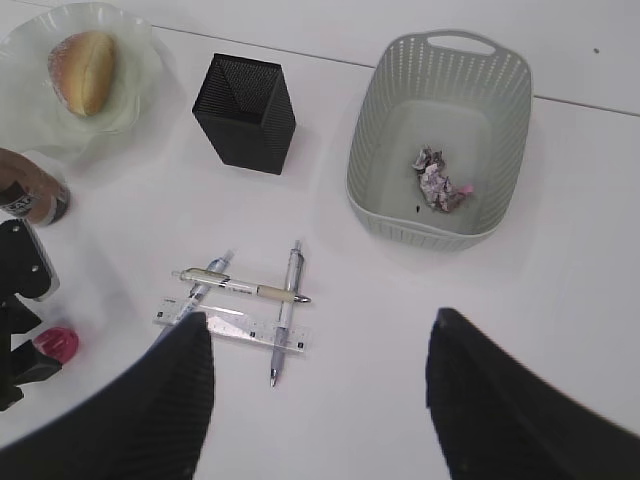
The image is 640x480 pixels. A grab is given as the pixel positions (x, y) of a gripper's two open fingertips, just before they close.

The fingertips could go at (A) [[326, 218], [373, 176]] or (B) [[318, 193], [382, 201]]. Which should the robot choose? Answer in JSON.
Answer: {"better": "A", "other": "off_balance"}

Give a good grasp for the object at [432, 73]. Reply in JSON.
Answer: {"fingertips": [[328, 166], [377, 158]]}

